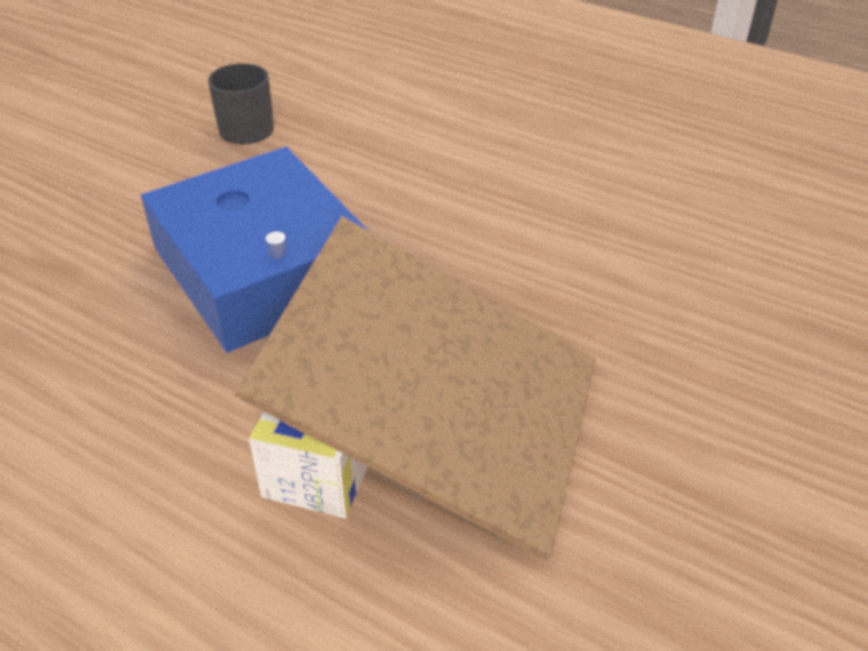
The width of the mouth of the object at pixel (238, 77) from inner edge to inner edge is 3.2 centimeters.
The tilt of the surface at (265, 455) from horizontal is 90°.
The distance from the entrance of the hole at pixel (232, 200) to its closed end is 0.3 centimeters.
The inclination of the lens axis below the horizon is 43°.
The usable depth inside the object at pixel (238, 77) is 3.2 centimeters.
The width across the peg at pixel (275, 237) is 0.8 centimeters.
